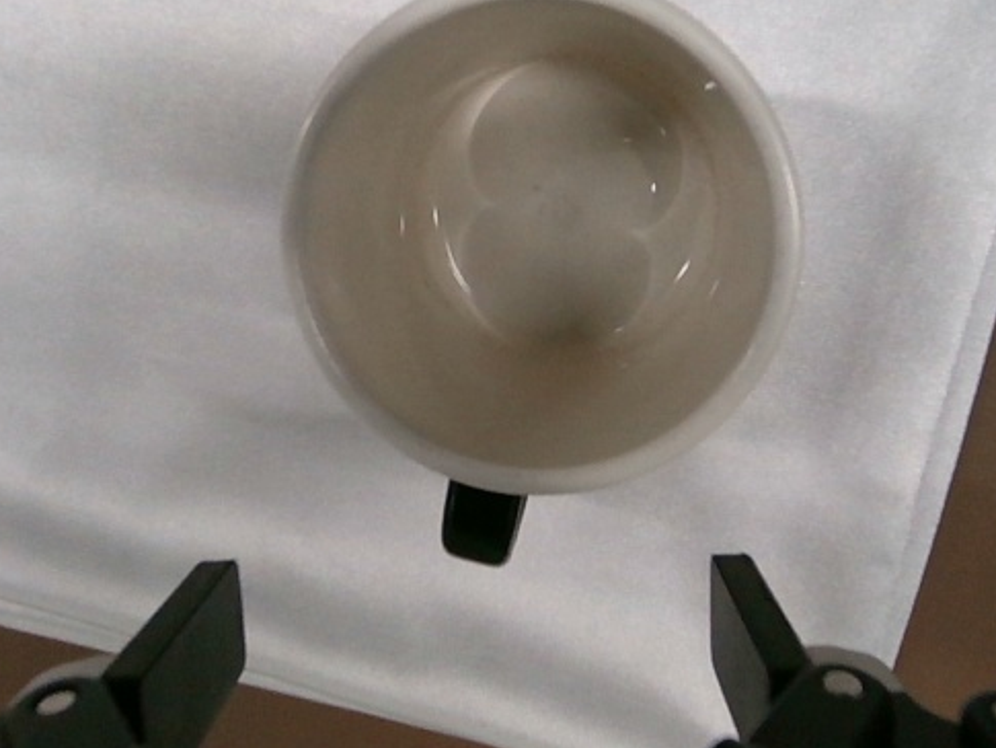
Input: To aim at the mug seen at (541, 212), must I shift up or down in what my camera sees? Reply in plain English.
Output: Up, toward the mug seen at (541, 212).
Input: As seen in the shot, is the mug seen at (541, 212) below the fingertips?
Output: No.
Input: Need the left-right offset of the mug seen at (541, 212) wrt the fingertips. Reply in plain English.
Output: Roughly 14 mm to the right for the mug seen at (541, 212).
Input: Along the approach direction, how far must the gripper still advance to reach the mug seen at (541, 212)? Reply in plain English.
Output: Still 69 mm.
